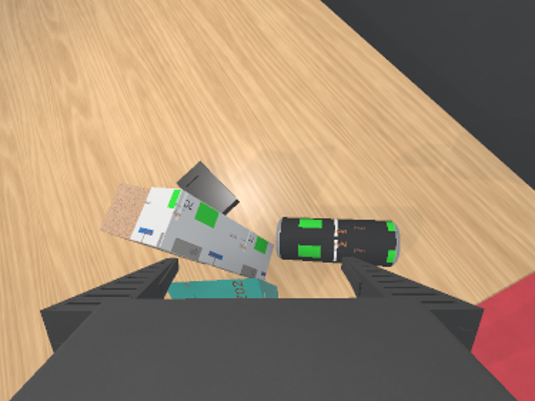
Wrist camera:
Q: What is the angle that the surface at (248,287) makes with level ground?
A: 53°
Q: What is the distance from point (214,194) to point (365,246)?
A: 9 in
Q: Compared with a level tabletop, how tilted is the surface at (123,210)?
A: 0°
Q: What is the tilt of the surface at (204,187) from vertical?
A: 83°
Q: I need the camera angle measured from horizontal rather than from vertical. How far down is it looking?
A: 66°
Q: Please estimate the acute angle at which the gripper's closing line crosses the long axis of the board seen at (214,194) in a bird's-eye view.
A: 49°
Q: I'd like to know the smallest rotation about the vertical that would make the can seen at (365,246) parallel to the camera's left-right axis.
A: 5°
